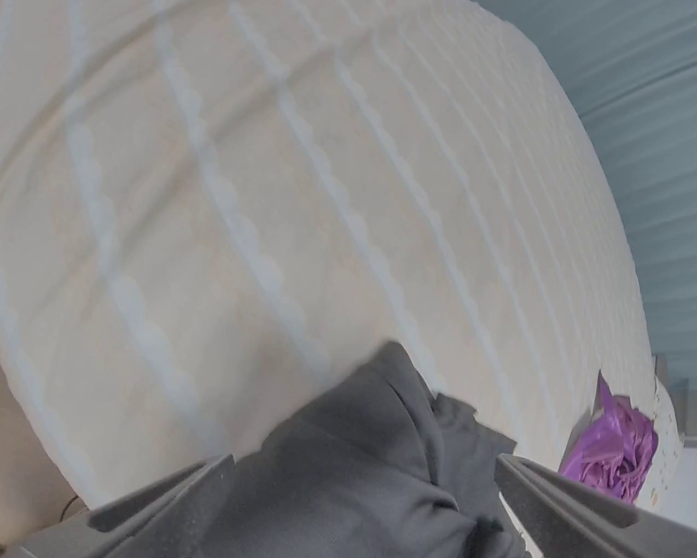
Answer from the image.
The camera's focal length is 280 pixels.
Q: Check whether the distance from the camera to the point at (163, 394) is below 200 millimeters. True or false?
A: True.
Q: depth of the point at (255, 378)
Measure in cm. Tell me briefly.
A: The z-distance from the camera to the point at (255, 378) is 15.1 centimeters.
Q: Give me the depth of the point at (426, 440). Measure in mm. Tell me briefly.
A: The range from the camera to the point at (426, 440) is 165 millimeters.
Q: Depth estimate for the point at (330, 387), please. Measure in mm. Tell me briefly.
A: The point at (330, 387) lies at roughly 169 millimeters from the camera.
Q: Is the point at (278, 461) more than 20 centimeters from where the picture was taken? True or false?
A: False.
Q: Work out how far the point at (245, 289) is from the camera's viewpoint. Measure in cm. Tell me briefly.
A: The z-distance from the camera to the point at (245, 289) is 16.1 centimeters.
